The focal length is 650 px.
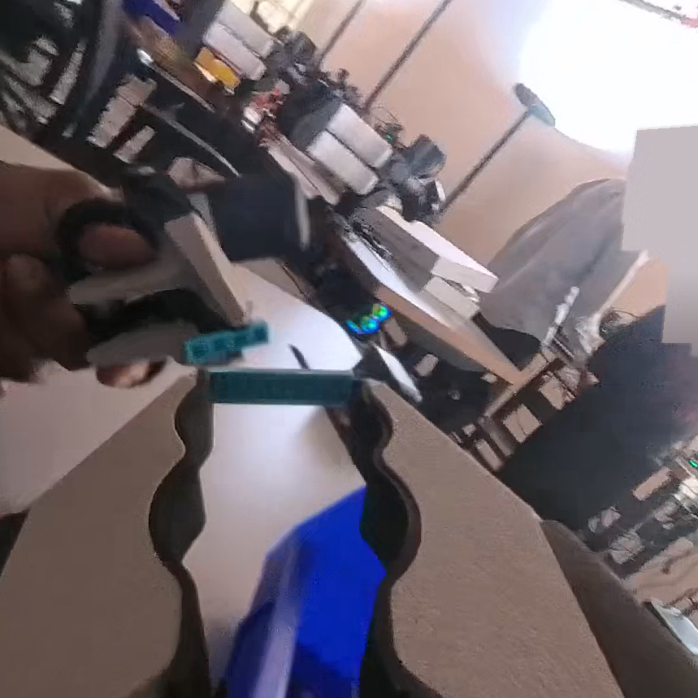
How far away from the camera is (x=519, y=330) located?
88.68 inches

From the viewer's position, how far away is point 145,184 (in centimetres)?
28.6

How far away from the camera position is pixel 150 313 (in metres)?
0.288

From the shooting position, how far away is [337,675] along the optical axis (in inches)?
13.27

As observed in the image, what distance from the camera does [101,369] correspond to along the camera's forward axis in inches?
10.50

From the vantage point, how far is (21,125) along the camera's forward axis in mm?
2877

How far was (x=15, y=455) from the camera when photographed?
301 millimetres

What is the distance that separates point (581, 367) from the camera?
2244mm

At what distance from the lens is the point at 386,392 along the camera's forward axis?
127mm
